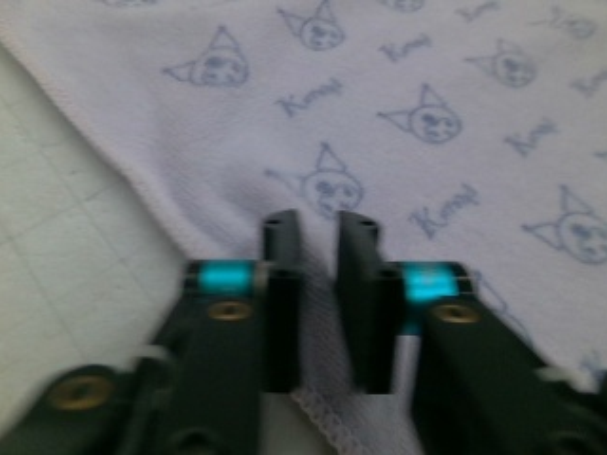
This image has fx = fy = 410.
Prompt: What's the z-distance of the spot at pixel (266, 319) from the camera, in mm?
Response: 74

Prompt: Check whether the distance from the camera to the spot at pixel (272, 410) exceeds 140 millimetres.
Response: No.

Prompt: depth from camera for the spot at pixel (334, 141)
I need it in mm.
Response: 130

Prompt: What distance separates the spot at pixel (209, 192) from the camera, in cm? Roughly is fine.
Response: 10

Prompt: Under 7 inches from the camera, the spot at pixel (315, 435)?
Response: Yes.

